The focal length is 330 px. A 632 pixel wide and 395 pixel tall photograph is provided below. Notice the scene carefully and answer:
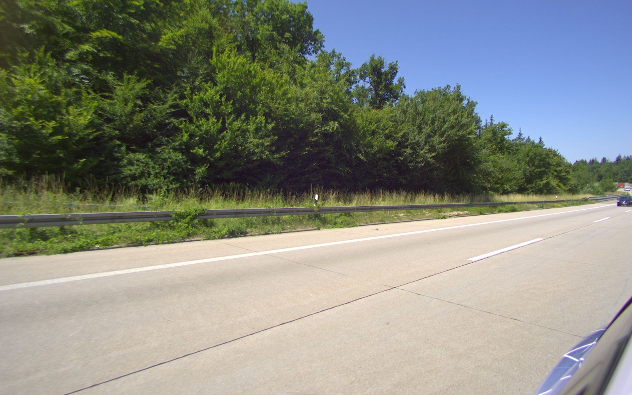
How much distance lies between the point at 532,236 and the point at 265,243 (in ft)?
31.0

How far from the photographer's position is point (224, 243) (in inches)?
375

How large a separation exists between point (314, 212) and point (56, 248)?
926 centimetres

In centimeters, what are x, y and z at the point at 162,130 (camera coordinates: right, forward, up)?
(-746, 1633, 305)

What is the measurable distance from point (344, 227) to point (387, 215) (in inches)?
192

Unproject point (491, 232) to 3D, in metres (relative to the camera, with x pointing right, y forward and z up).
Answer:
(6.98, 12.70, -1.46)

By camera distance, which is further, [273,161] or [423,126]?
[423,126]

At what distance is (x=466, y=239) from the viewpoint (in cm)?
1083

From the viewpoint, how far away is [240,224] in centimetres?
1179

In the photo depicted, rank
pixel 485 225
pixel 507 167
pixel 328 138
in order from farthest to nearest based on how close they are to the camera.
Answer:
pixel 507 167 > pixel 328 138 > pixel 485 225

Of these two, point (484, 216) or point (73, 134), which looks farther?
point (484, 216)

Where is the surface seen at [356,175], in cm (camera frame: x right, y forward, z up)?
(324, 2348, 122)

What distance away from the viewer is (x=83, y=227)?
29.5 ft

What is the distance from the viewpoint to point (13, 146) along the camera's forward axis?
11.6 m

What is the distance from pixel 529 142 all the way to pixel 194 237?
6617 cm

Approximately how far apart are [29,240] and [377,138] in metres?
20.2

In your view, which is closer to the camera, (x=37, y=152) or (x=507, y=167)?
(x=37, y=152)

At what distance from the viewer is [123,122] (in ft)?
49.9

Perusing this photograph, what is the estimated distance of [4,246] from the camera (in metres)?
7.63

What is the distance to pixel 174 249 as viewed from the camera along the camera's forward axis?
8432mm

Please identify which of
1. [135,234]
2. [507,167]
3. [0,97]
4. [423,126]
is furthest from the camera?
[507,167]

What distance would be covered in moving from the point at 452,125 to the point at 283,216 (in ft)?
66.1

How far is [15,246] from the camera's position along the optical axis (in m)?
7.80
